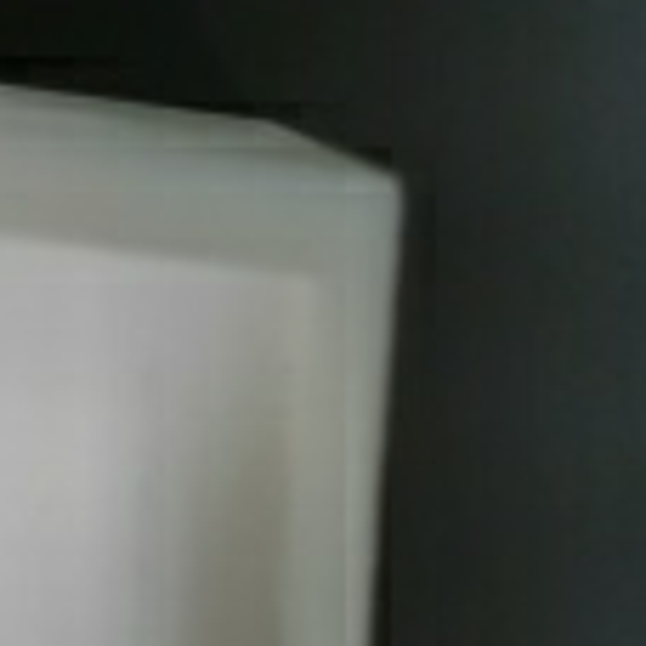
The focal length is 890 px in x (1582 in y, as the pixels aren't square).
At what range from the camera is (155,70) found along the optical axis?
17.7 cm

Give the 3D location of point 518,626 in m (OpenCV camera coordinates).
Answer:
(0.041, 0.037, 0.197)

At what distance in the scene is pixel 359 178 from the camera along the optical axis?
181 mm

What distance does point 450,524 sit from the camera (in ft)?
0.633

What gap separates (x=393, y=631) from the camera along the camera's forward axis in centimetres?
19.1

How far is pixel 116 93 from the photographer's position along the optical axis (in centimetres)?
16.6

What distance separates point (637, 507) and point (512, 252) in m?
0.042

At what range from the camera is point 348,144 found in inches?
7.24

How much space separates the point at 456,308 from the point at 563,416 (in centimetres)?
2.7

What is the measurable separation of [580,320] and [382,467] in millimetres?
48

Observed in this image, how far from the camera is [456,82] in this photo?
0.186 meters

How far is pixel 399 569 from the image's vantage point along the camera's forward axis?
7.52 inches

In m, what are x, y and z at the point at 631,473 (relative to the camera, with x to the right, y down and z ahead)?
(0.065, 0.018, 0.198)

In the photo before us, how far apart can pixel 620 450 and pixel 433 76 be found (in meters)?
0.060

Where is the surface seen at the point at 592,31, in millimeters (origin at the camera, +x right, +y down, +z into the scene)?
(54, -33, 190)

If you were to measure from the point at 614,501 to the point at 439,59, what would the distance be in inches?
2.56

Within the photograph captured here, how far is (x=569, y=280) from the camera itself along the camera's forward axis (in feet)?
0.633
